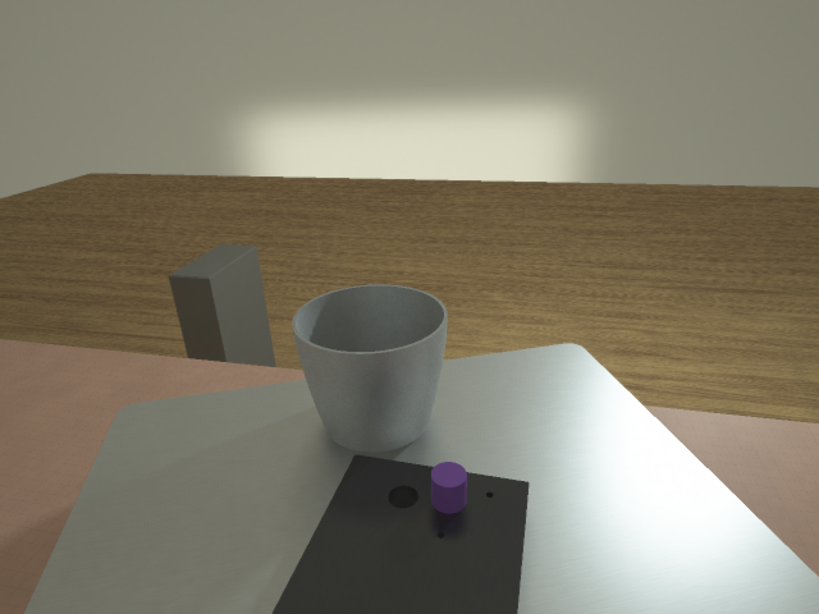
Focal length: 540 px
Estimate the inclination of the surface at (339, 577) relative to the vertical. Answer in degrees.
90°
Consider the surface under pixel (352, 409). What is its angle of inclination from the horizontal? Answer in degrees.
80°
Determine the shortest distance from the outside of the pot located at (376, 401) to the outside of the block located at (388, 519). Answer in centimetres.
2.7cm
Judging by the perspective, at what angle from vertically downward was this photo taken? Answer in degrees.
65°
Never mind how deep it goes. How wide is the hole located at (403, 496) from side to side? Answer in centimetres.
2.5cm
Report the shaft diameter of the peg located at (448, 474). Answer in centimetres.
2.8cm
